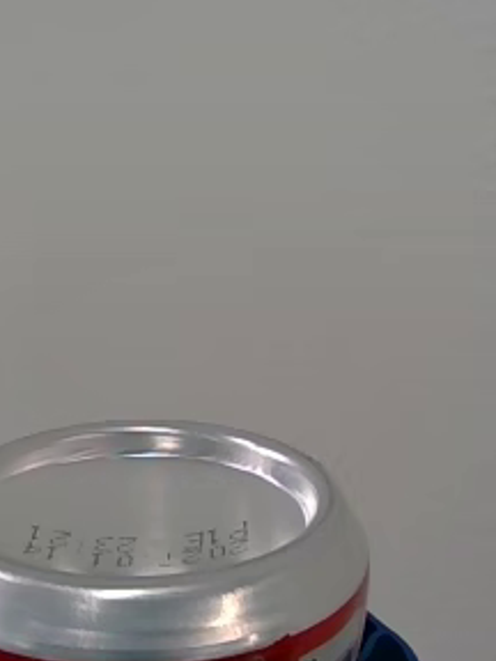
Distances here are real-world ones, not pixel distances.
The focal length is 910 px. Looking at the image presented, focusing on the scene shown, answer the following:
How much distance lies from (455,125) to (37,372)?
125 millimetres

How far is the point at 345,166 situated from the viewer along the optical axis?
0.204m

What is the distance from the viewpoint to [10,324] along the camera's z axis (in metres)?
0.245

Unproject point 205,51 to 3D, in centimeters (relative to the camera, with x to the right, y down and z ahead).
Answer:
(-1.0, -6.4, 20.9)

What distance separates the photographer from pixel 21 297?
0.242 metres

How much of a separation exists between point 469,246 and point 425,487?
0.057 meters

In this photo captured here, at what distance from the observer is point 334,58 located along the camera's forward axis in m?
0.200

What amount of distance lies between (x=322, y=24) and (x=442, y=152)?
0.125ft

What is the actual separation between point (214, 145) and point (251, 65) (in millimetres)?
20

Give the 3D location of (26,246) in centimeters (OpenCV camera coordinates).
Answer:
(-5.9, -2.2, 23.8)

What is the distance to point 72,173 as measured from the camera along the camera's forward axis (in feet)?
0.749

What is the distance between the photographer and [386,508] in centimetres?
22.0

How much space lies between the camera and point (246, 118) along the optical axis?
0.209 m

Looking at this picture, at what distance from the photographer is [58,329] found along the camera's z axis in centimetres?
23.9

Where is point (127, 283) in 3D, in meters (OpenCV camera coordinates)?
(-0.031, -0.012, 0.229)

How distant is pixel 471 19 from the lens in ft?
0.621
